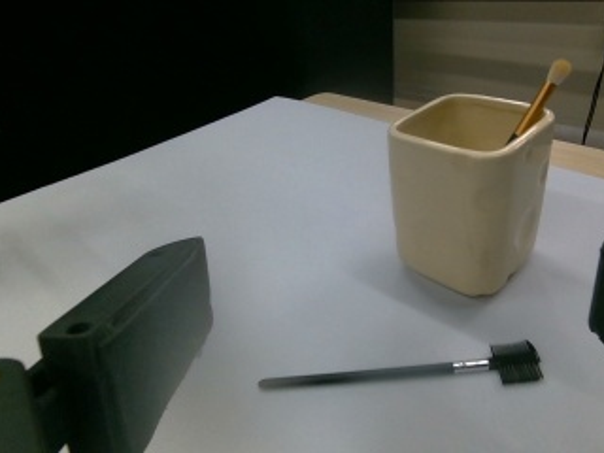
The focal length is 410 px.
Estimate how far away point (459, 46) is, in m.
1.548
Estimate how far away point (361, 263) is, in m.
0.323
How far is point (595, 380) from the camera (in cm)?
22.2
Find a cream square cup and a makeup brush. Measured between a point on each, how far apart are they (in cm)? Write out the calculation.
Cream square cup: pixel (467, 176), depth ≈ 22.1 cm
Makeup brush: pixel (561, 67), depth ≈ 23.7 cm
Difference in the image plane ≈ 8.9 cm
Depth difference = 23.7 - 22.1 = 1.6 cm
Distance = √(difference in the image plane² + depth difference²) = √(8.9² + 1.6²) = 9.0 cm
